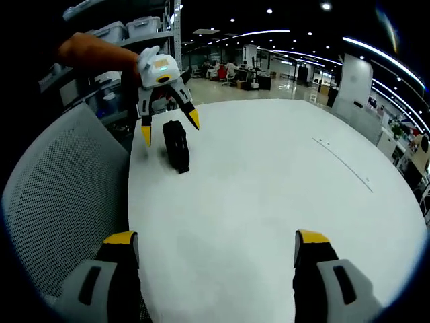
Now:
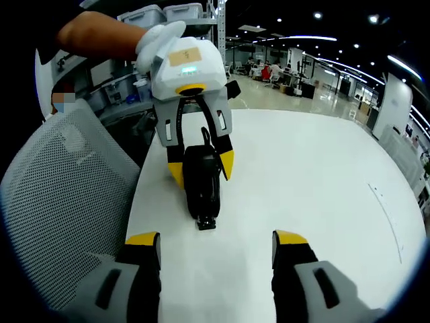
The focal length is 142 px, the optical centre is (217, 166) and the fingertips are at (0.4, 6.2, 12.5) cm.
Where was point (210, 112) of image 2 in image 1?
[176, 92]
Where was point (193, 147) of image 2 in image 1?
[167, 123]
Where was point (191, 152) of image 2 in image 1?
[166, 126]
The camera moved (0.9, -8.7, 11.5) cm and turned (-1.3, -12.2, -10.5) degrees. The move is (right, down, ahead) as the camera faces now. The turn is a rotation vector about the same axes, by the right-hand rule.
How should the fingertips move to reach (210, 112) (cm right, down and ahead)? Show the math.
In image 1: (176, 92)
Lens distortion: too large to triangulate
Depth ≈ 16.8 cm
Right of the camera ≈ -0.9 cm
Down from the camera ≈ -6.7 cm
Offset = (right, down, depth) − fingertips = (-0.9, -6.7, 16.8) − (0.4, 6.2, 12.5) = (-1.3, -12.9, 4.3) cm
Would the fingertips close on that exact spot? no
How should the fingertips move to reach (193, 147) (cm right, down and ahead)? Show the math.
In image 1: (167, 123)
Lens distortion: too large to triangulate
Depth ≈ 18.5 cm
Right of the camera = (x − centre x) × depth ÷ focal length = (193 − 217) × 18.5 ÷ 142 = -3.1 cm
Down from the camera = (y − centre y) × depth ÷ focal length = (147 − 166) × 18.5 ÷ 142 = -2.5 cm
Offset = (right, down, depth) − fingertips = (-3.1, -2.5, 18.5) − (0.4, 6.2, 12.5) = (-3.5, -8.7, 6.0) cm
Would the fingertips close on that exact spot? no
